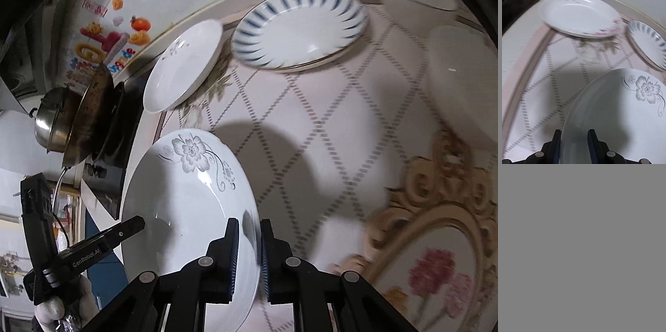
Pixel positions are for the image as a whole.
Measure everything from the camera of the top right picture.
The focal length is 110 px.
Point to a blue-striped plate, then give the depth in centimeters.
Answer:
[650, 43], 37.2 centimeters

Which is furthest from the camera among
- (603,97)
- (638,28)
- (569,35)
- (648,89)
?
(638,28)

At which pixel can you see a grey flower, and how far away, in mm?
[647, 90], 161 mm

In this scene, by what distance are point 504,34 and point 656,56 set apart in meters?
0.490

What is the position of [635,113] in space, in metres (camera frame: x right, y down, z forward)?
(0.079, 0.044, 0.155)

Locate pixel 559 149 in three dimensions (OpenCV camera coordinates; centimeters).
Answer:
(-2.1, 6.1, 8.8)

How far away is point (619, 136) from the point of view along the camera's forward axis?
0.453ft

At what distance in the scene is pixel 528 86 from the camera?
0.673 ft

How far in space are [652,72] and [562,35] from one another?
279 mm

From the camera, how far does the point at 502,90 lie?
0.188 meters

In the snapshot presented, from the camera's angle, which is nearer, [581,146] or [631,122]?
[581,146]

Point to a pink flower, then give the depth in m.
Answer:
[603,33], 0.300 m

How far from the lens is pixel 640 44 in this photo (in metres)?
0.345

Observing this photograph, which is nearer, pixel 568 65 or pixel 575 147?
pixel 575 147

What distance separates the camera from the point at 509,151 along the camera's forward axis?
0.476 feet

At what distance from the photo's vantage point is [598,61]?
0.873 ft

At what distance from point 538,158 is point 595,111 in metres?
0.080

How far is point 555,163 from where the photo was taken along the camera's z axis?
0.065m

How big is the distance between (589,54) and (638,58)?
157 mm

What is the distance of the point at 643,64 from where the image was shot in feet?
1.013
